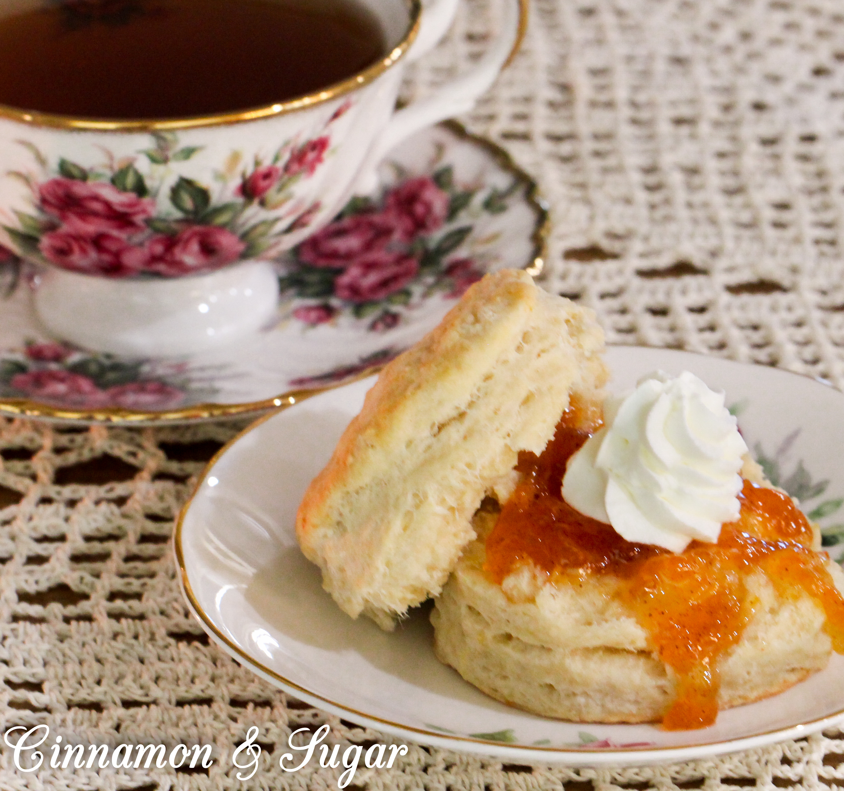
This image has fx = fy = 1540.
Give me the depth of the top scone half near (446, 442). Give it in centimetres. Number only.
24.1
What distance is the whipped cream swirl from the camera at, in centimetres? Number only.
24.6
Could you estimate how far the bottom scone half near (603, 642) is from the camera, in centimetres? Number only.
23.4
Tell me: the teacup foot or point (696, 410), which is nearer the camera?
point (696, 410)
whats closer to the camera point (44, 356) or point (532, 670)
point (532, 670)
From where this photo was taken, how far away is point (511, 516), in centimetres? Number only.
24.5
